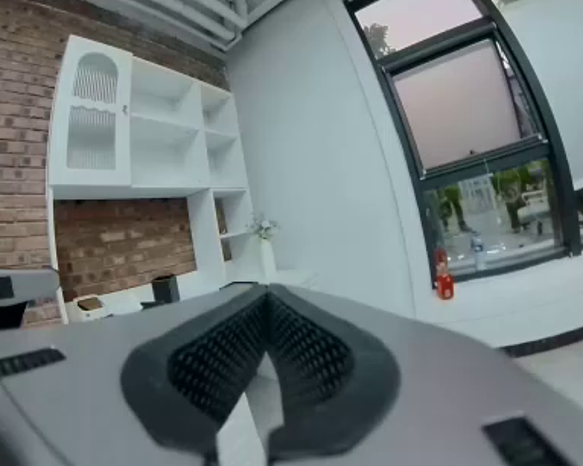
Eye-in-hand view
How far away does pixel (388, 107) sit from the point where this was shot?

about 1.183m

Looking at this photo, what's the depth of pixel (121, 188)?

about 0.752m

Let me know how far beyond pixel (416, 277) pixel (308, 261) sits along the viewing direction.

about 0.308m

Check which of pixel (335, 82) and pixel (58, 201) is farther from the camera.

pixel (335, 82)

Please report the distance between the lens and pixel (114, 15).

about 0.826m

If you stretched a string from pixel (58, 201) straight to pixel (121, 188), how long would it be?

about 0.355m

